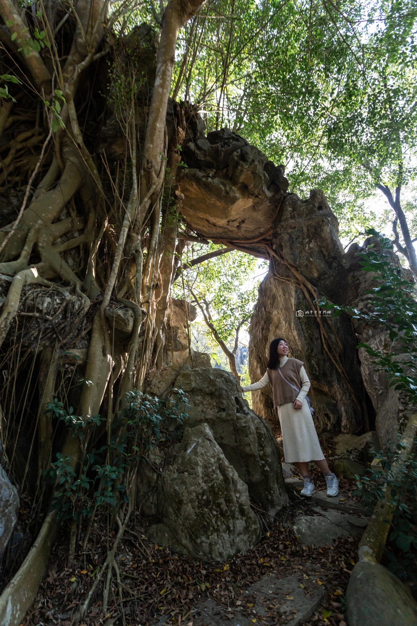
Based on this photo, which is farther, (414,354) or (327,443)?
(327,443)

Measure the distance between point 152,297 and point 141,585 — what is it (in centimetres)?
267

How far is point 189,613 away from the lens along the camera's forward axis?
6.58ft

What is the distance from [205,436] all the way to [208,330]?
6.21 m

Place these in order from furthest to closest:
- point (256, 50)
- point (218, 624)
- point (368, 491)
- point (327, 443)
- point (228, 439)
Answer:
point (256, 50)
point (327, 443)
point (228, 439)
point (368, 491)
point (218, 624)

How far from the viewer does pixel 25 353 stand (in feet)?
9.15

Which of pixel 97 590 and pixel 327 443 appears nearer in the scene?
pixel 97 590

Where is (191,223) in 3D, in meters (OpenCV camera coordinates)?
(-0.30, -1.60, 6.11)

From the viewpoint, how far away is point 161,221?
181 inches

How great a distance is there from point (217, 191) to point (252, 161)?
0.69 meters

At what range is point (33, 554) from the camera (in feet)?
6.91

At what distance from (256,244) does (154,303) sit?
2.92m

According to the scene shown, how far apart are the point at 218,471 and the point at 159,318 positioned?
2177mm

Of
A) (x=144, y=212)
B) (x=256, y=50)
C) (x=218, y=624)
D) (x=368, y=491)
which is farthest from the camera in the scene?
(x=256, y=50)

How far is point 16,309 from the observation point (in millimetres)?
2604

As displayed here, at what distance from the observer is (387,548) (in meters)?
2.33

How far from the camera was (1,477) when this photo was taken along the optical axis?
210 centimetres

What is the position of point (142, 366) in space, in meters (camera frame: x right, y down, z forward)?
(-0.65, 0.53, 3.39)

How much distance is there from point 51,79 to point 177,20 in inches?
67.3

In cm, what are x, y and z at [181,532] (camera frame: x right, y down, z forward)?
(-20, 163, 253)

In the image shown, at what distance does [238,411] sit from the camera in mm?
3457

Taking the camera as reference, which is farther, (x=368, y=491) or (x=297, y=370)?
(x=297, y=370)

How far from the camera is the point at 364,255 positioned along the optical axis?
2.61 meters
